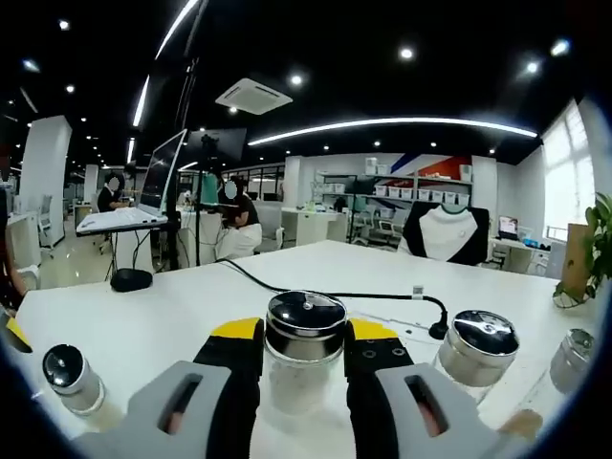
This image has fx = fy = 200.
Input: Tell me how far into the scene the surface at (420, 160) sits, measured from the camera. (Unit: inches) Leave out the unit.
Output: 169.4
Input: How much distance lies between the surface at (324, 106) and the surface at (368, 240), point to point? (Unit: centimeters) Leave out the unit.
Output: 305.3
